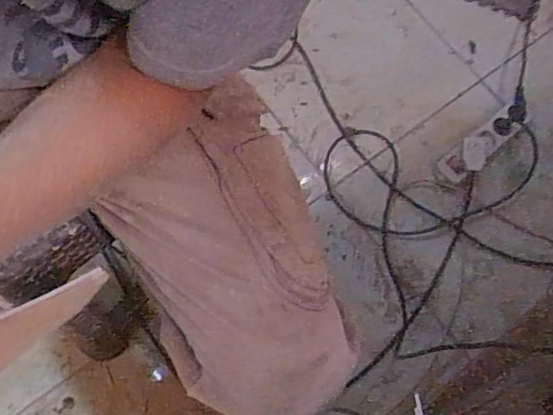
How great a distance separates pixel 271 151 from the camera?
1.663 feet

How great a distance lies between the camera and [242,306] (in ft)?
1.403

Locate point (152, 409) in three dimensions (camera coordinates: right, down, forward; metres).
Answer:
(-0.207, 0.337, 0.940)

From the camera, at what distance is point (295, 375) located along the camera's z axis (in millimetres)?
426

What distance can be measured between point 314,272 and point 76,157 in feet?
0.683

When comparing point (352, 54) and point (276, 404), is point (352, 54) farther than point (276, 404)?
Yes

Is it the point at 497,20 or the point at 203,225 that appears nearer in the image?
the point at 203,225

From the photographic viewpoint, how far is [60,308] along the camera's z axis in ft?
1.679

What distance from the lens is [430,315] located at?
1.102 metres

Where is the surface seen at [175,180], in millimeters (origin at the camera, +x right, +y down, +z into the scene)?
(-84, -23, 468)

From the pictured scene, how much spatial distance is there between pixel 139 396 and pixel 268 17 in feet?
2.552

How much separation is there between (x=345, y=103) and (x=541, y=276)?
49.1cm

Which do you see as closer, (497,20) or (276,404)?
(276,404)

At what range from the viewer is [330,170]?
1.079 meters

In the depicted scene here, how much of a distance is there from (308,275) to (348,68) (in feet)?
2.530

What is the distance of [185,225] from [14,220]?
0.168 metres

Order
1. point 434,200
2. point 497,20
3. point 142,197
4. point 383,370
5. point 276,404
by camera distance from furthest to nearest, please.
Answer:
point 497,20
point 434,200
point 383,370
point 142,197
point 276,404

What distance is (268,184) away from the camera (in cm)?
48.2

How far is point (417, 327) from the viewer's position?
43.60 inches

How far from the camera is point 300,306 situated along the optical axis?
425mm

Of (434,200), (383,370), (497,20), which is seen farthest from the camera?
(497,20)

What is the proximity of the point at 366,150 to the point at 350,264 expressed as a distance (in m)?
0.226

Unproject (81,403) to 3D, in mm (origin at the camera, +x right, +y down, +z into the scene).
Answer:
(-327, 329, 948)
